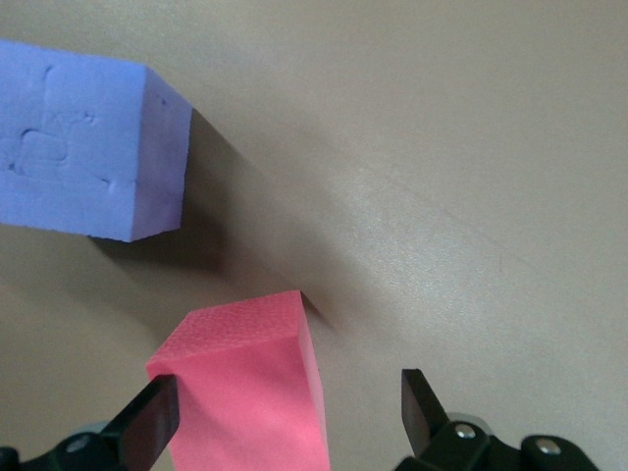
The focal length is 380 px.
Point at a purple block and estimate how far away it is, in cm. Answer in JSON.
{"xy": [88, 147], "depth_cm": 12.6}
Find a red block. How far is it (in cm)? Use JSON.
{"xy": [246, 393], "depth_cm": 14.2}
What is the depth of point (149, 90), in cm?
13.2
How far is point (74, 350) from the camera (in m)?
0.199
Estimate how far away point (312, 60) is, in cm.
18.4
